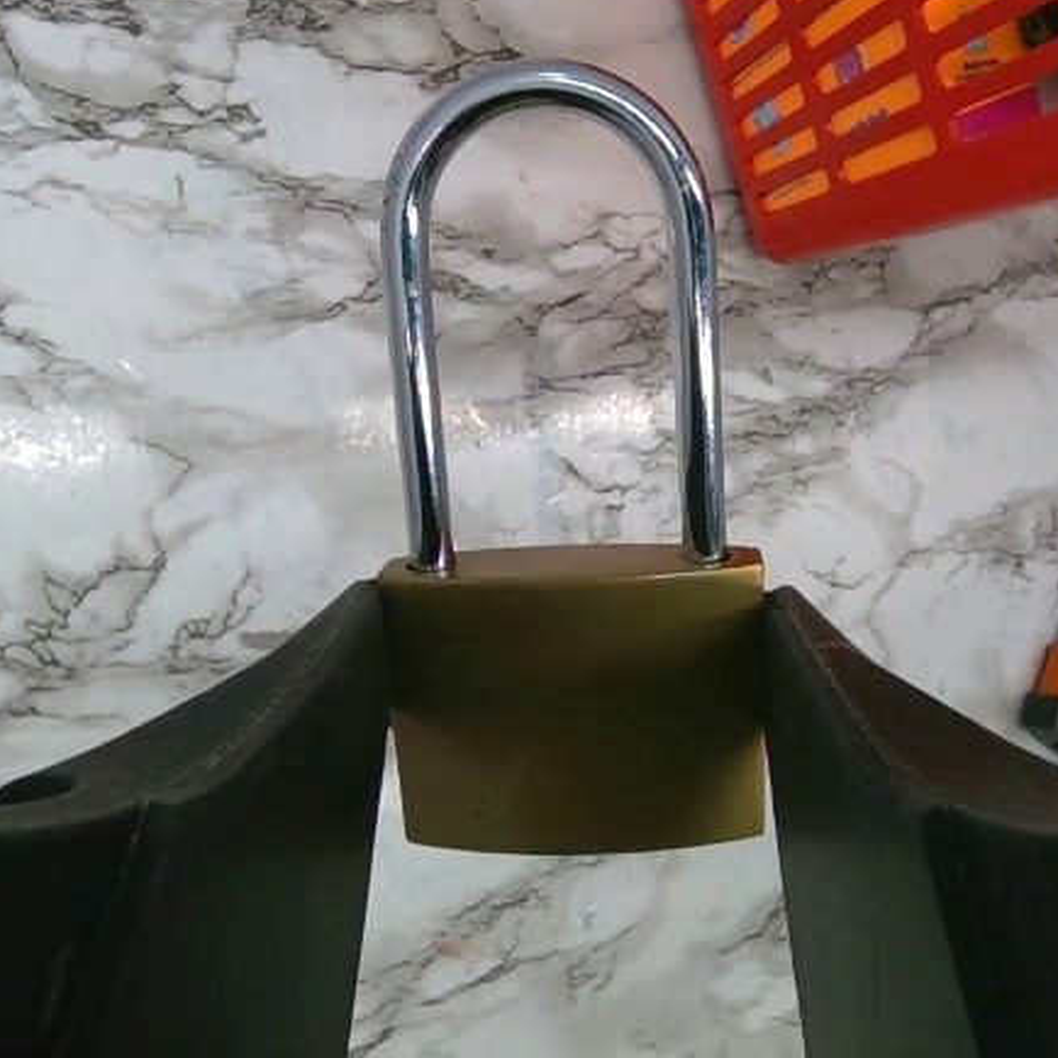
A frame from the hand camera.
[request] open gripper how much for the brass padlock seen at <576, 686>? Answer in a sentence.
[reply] I'd put it at 45 millimeters.
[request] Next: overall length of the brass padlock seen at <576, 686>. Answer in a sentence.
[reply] It measures roughly 113 millimeters.
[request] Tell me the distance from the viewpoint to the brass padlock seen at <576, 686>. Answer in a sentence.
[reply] It's 139 millimeters away.
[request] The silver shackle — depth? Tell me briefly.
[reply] Looks like 124 millimeters.
